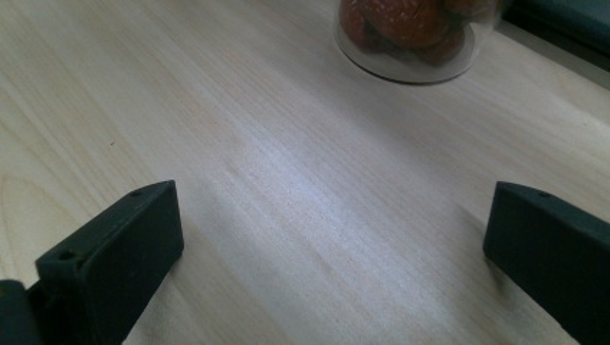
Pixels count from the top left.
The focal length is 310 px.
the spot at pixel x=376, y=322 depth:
3.4 in.
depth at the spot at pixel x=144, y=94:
4.9 in.
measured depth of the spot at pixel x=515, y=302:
3.5 in.
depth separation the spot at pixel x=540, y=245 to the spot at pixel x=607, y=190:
1.5 in.
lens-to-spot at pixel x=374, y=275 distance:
3.7 in.
